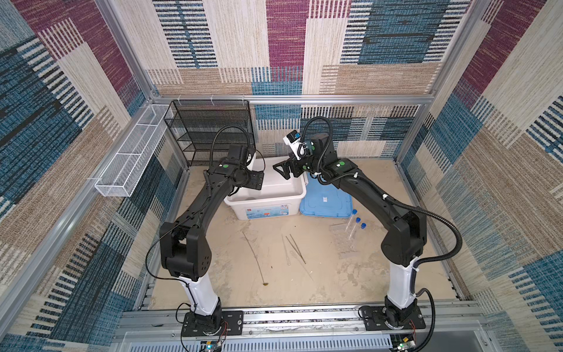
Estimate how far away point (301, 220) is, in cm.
99.9
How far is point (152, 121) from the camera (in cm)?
92.0
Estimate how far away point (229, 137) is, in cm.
115.2
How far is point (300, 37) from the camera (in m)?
0.802
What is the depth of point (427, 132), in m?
1.036
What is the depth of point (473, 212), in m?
0.788
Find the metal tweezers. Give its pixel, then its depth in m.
(299, 253), 0.901 m
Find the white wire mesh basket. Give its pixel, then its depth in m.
(122, 178), 0.711 m
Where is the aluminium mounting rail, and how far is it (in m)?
(334, 322), 0.755 m
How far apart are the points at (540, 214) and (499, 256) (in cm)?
18.7
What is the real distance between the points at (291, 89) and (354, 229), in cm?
64.5
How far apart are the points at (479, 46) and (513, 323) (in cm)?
89.1
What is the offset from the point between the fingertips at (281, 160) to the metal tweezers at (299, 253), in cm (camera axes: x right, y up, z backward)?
7.0, -36.6, -6.8
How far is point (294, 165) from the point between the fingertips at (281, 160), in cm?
10.9
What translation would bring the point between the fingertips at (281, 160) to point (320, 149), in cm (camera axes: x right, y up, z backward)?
11.9, 1.7, 16.8
